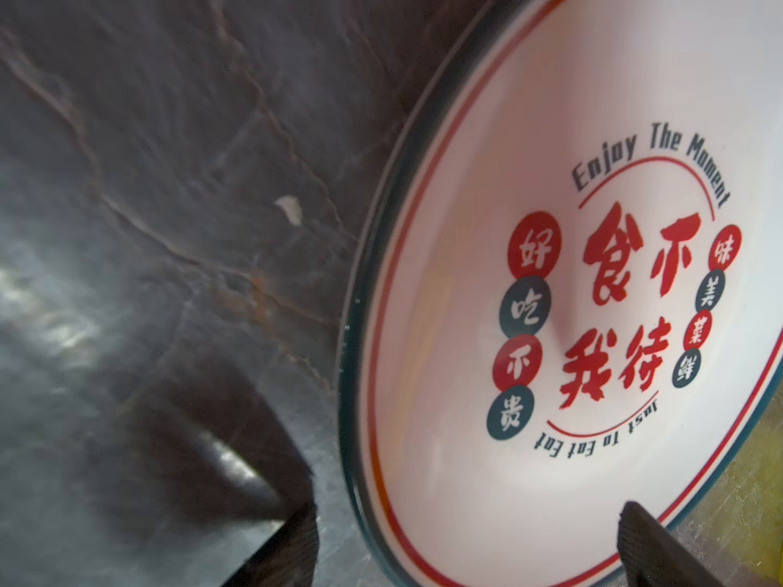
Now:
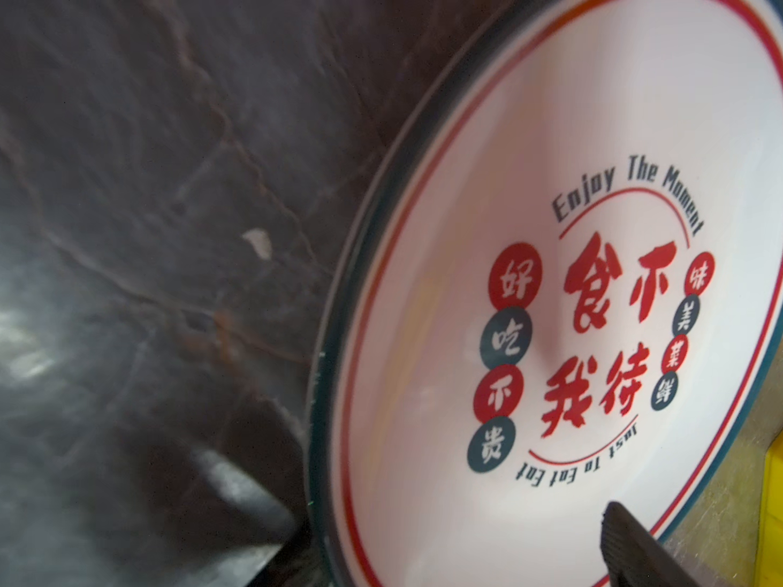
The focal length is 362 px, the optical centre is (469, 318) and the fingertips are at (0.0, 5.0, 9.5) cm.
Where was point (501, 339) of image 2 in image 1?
[520, 308]
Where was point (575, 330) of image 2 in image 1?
[595, 302]
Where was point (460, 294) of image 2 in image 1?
[479, 262]
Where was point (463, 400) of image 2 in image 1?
[483, 367]
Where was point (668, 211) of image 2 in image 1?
[692, 181]
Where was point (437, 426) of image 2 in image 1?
[458, 391]
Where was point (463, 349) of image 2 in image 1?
[483, 317]
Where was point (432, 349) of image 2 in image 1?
[452, 314]
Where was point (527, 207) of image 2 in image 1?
[546, 176]
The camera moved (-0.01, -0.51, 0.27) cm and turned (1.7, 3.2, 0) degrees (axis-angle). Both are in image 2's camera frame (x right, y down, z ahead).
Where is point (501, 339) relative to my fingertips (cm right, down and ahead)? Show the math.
Match in image 1: (520, 308)
Lens distortion: small
With the camera's turn undone = (520, 308) rotated by (-1.7, -3.2, 0) degrees = (500, 319)
Parallax in y = 319 − 339 = -20 px
Pixels from centre = 319 − 318 = 1 px
Depth = (focal length × move down − pixels from centre × move ahead) / parallax = (362 × (-0.51) − 1 × 0.27) / (-20) = (-184.62 − 0.27) / (-20) = -184.89 / (-20) = 9.2 cm
Right of the camera = (x − centre x) × depth / focal length = (501 − 469) × 9.2 / 362 = 0.8 cm
Down from the camera = (y − centre y) × depth / focal length = (339 − 318) × 9.2 / 362 = 0.5 cm
Offset = (right, down, depth) − fingertips = (0.8, 0.5, 9.2) − (0.0, 5.0, 9.5) = (0.8, -4.5, -0.3) cm
Would closing now pinch that exact spot? no
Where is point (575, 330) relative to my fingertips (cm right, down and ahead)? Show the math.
Match in image 1: (595, 302)
Lens distortion: small
With the camera's turn undone = (595, 302) rotated by (-1.7, -3.2, 0) degrees = (573, 313)
Parallax in y = 313 − 330 = -17 px
Pixels from centre = 313 − 318 = -5 px
Depth = (focal length × move down − pixels from centre × move ahead) / parallax = (362 × (-0.51) − (-5) × 0.27) / (-17) = (-184.62 − (-1.35)) / (-17) = -183.27 / (-17) = 10.8 cm
Right of the camera = (x − centre x) × depth / focal length = (575 − 469) × 10.8 / 362 = 3.2 cm
Down from the camera = (y − centre y) × depth / focal length = (330 − 318) × 10.8 / 362 = 0.4 cm
Offset = (right, down, depth) − fingertips = (3.2, 0.4, 10.8) − (0.0, 5.0, 9.5) = (3.2, -4.6, 1.3) cm
Would closing now pinch that exact spot? no
